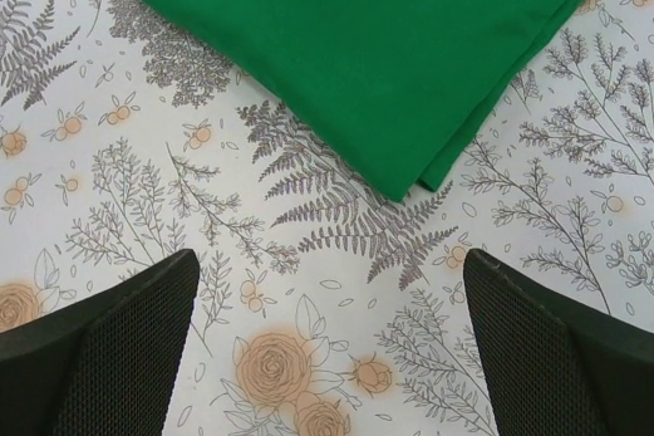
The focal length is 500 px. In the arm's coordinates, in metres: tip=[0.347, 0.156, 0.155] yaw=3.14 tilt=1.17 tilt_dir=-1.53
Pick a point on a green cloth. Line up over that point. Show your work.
Green cloth: pixel (388, 10)
Where the gripper would land: (357, 302)
Offset right in the picture ≈ 0.023 m
Offset up in the picture ≈ 0.168 m
Picture right, in the arm's axes = (cos(yaw), sin(yaw)) = (cos(3.14), sin(3.14)) = (-1.000, 0.002)
Picture up, in the arm's axes = (-sin(yaw), cos(yaw)) = (-0.002, -1.000)
Move = offset right × picture right + offset up × picture up = 0.023 × (-1.000, 0.002) + 0.168 × (-0.002, -1.000) = (-0.023, -0.168) m
New position = tip + move = (0.347, 0.156) + (-0.023, -0.168) = (0.324, -0.012) m
Length of the move = √((-0.023)² + (-0.168)²) = 0.170 m
Lined up before moving (within 0.02 m)? 0.170 ≥ 0.02, so no
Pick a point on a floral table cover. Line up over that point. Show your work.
Floral table cover: pixel (103, 145)
Where the gripper would land: (357, 302)
Offset right in the picture ≈ -0.168 m
Offset up in the picture ≈ 0.104 m
Picture right, in the arm's axes = (cos(yaw), sin(yaw)) = (cos(3.14), sin(3.14)) = (-1.000, 0.002)
Picture up, in the arm's axes = (-sin(yaw), cos(yaw)) = (-0.002, -1.000)
Move = offset right × picture right + offset up × picture up = -0.168 × (-1.000, 0.002) + 0.104 × (-0.002, -1.000) = (0.168, -0.104) m
New position = tip + move = (0.347, 0.156) + (0.168, -0.104) = (0.515, 0.052) m
Length of the move = √(0.168² + (-0.104)²) = 0.198 m
Lined up before moving (within 0.02 m)? 0.198 ≥ 0.02, so no
